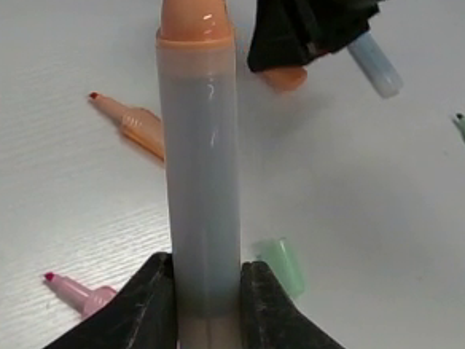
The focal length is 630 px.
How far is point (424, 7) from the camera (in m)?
0.638
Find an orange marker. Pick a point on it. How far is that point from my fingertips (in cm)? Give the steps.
Where the fingertips would meet: at (210, 270), depth ≈ 14.9 cm
Orange marker: at (196, 32), depth ≈ 10.6 cm
Ahead = object depth - fingertip depth = 10.6 - 14.9 = -4.3 cm
Right of the fingertips ≈ -0.1 cm
Down from the fingertips ≈ -4.5 cm
Straight-line distance = √(ahead² + right² + down²) = √((-4.3)² + (-0.1)² + (-4.5)²) = 6.2 cm
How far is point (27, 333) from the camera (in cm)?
37.5
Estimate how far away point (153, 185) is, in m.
0.448
